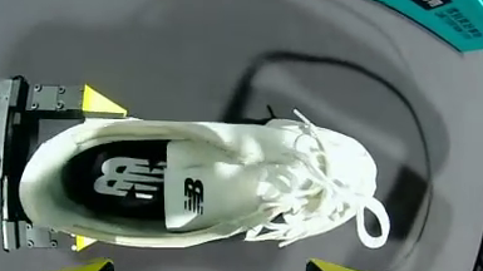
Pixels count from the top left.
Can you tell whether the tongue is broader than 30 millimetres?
Yes
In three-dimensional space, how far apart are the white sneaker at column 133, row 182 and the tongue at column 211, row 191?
66 millimetres
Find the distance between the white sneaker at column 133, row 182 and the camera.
190 millimetres
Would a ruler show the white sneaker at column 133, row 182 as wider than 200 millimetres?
No
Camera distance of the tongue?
157 millimetres
